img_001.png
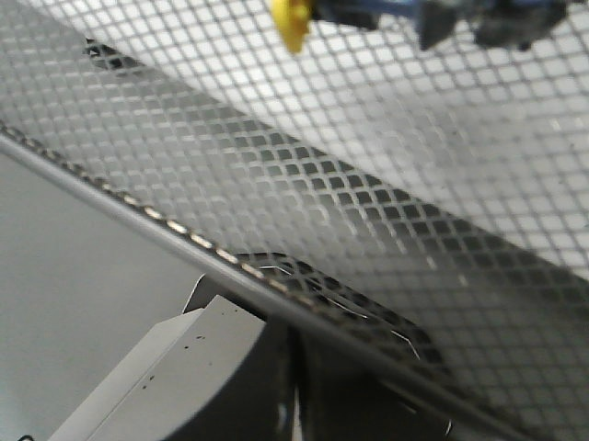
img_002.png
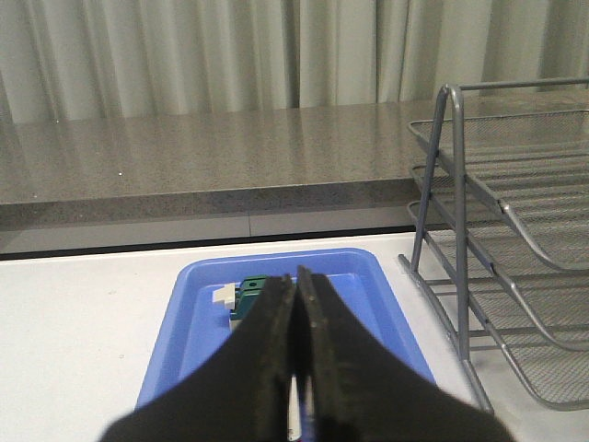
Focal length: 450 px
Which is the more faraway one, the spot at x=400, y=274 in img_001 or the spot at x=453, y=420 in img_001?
the spot at x=400, y=274 in img_001
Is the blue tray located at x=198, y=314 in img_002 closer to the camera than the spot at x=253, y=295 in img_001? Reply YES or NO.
NO
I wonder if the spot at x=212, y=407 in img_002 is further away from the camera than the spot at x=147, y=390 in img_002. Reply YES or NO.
NO
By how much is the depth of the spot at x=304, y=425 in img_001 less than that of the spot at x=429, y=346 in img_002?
39.3 centimeters
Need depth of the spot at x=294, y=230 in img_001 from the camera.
20.1 centimeters
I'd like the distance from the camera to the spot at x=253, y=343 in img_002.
8.2 centimeters
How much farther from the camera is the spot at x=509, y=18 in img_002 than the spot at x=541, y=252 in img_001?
106.0 centimeters
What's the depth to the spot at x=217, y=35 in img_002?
117.4 centimeters
